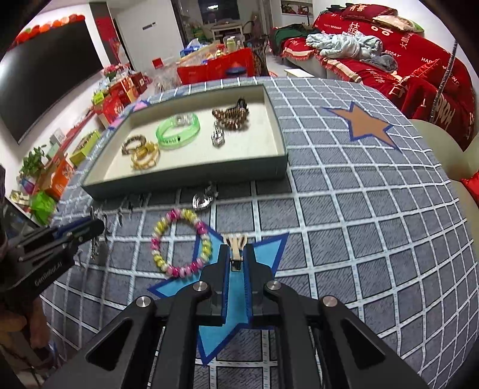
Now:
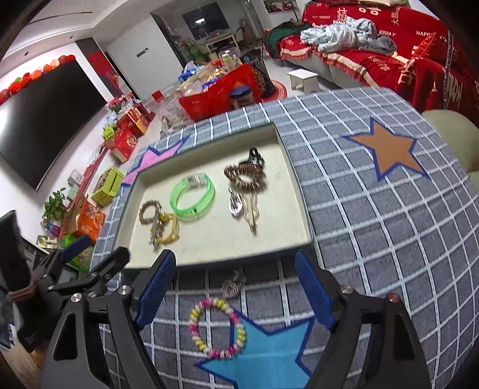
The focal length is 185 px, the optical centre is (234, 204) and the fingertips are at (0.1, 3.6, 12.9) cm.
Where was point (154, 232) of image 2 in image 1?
[135, 159]
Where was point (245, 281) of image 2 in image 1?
[217, 195]
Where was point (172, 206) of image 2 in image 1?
[157, 136]
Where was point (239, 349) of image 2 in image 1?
[203, 265]
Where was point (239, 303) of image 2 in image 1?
[208, 217]
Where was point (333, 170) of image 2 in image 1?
[310, 126]
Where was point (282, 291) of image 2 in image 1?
[254, 206]
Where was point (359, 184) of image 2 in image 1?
[333, 139]
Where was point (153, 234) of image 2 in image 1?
[133, 160]
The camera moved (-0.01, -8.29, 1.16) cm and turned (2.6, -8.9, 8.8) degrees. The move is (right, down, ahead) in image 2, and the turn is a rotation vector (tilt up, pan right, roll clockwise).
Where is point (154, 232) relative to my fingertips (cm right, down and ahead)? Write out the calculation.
In image 1: (135, 159)
Lens distortion: too large to triangulate
Estimated depth ≈ 25.9 cm
Right of the camera ≈ -12.0 cm
Down from the camera ≈ 4.2 cm
From the fingertips = (right, down, depth) - fingertips = (-12.0, 4.2, 25.9) - (0.1, 3.6, 12.9) = (-12.1, 0.6, 13.0) cm
Would the fingertips close on that exact spot? no
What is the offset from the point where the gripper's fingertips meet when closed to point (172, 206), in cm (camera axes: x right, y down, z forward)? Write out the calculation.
In image 1: (157, 136)
Lens distortion: too large to triangulate
Estimated depth ≈ 27.2 cm
Right of the camera ≈ -9.4 cm
Down from the camera ≈ 0.3 cm
From the fingertips = (right, down, depth) - fingertips = (-9.4, 0.3, 27.2) - (0.1, 3.6, 12.9) = (-9.5, -3.3, 14.3) cm
Would the fingertips close on that exact spot? no
